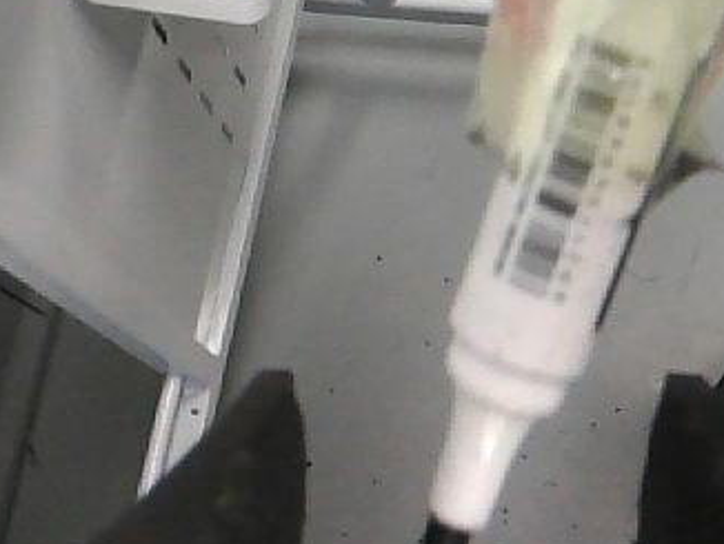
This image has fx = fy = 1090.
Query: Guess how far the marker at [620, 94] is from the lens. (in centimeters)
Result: approx. 9.5 cm
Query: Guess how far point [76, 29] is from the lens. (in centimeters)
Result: approx. 46.6 cm
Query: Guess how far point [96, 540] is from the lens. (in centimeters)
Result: approx. 8.4 cm
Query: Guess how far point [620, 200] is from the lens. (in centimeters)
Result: approx. 9.9 cm
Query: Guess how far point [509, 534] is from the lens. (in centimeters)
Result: approx. 103.1 cm
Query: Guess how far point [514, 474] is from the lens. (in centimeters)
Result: approx. 104.7 cm
